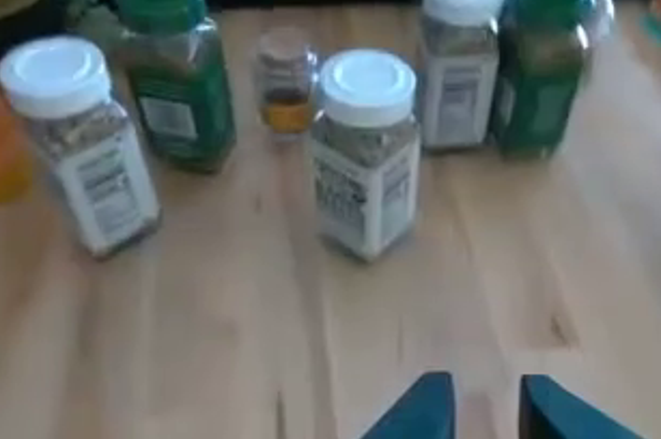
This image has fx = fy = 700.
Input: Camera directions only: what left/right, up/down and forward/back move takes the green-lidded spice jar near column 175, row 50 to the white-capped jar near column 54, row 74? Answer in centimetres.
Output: 3.4 left, then 2.9 down, then 5.7 back
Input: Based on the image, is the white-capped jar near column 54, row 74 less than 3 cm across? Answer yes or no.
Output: no
